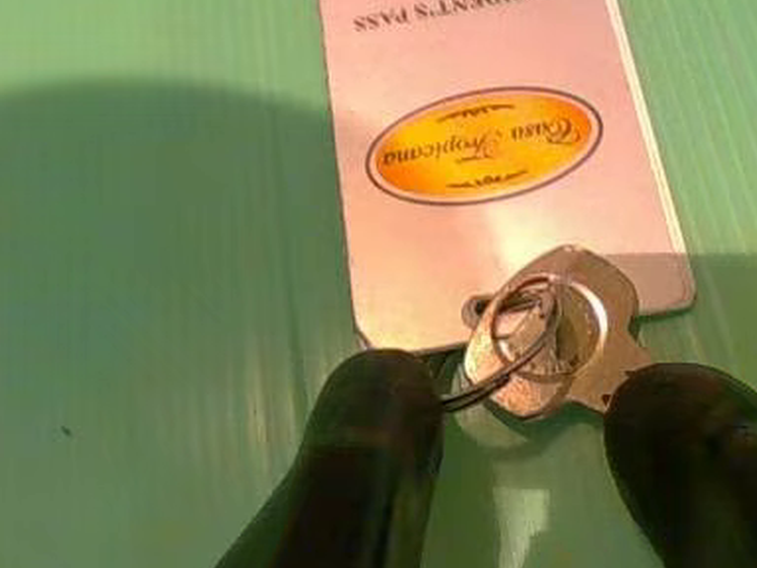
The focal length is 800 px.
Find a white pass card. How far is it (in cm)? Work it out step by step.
Pixel: (489, 135)
Edge pixels: (338, 151), (641, 100)
Apparent span = sqrt((641 - 338)^2 + (151 - 100)^2) = 307 px
Real span: about 4.9 cm
Distance from the camera = focal length * real span / apparent span = 800 * 4.9 / 307 = 12.8 cm
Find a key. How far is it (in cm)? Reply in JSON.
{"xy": [545, 346], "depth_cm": 10.7}
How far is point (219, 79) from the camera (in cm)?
14.1
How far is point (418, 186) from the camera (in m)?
0.12
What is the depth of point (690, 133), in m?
0.12
